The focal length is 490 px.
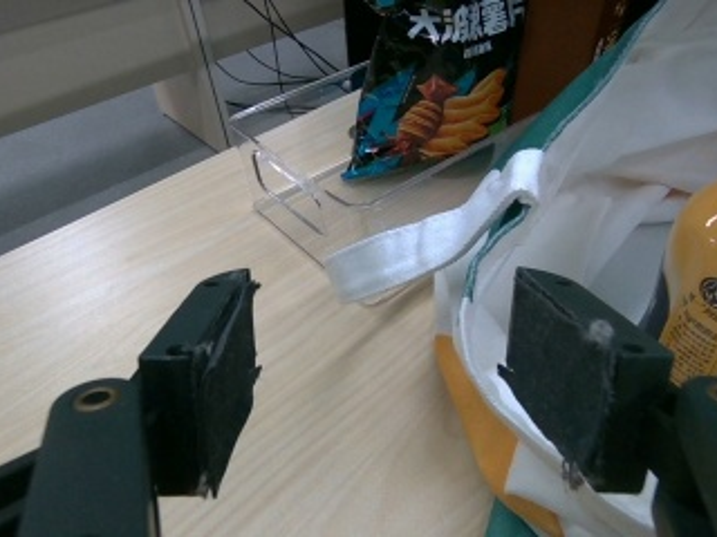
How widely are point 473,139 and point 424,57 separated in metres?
0.078

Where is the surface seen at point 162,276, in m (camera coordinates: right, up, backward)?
(-0.141, -0.006, -0.346)

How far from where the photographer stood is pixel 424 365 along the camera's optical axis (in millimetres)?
277

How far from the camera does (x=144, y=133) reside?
193.9 centimetres

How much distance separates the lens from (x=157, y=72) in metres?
1.457

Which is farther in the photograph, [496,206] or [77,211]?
[77,211]

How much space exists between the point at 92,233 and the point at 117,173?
1.512 metres

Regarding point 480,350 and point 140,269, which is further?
point 140,269

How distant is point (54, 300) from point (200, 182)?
15.8cm

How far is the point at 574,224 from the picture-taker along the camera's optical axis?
311 millimetres

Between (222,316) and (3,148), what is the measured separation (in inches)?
93.10

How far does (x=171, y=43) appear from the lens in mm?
1440

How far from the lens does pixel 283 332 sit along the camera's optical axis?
0.301 meters

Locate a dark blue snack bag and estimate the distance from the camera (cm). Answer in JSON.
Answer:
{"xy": [431, 86], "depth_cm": 34.8}

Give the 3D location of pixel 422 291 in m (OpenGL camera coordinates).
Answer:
(0.041, -0.015, -0.319)

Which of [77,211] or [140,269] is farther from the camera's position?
[77,211]

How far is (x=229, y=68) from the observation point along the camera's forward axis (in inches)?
84.02

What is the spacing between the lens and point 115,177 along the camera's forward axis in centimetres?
169.3
